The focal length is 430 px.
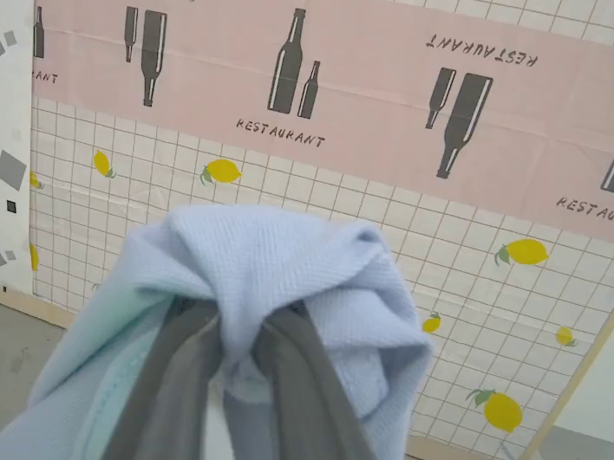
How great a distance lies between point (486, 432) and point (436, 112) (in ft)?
2.335

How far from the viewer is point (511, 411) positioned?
0.989 meters

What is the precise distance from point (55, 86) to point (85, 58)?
10.0cm

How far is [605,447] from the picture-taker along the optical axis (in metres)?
1.206

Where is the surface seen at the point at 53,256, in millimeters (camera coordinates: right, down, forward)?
(-647, 69, 985)

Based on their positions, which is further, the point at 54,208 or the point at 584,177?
the point at 54,208

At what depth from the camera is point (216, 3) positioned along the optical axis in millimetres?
750

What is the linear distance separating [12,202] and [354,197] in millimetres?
830

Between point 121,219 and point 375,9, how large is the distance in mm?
671

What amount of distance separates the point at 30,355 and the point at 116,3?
86.6 cm

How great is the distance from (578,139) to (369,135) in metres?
0.339

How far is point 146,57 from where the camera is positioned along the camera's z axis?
79.2 centimetres

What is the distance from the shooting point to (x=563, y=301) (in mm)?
894

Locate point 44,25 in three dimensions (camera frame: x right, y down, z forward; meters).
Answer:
(-0.543, -0.434, 0.781)

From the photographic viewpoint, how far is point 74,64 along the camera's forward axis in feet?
2.648

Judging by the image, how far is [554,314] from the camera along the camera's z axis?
90.4cm

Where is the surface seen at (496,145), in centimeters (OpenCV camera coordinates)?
(32.7, -15.1, 80.9)

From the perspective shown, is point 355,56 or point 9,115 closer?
point 355,56

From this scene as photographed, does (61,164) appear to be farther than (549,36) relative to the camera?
Yes

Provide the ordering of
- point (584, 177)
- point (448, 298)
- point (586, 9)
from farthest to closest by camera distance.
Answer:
point (448, 298) > point (584, 177) > point (586, 9)

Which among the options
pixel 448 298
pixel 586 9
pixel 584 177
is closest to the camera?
pixel 586 9

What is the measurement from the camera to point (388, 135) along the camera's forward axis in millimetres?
815

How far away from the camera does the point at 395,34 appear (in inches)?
29.74
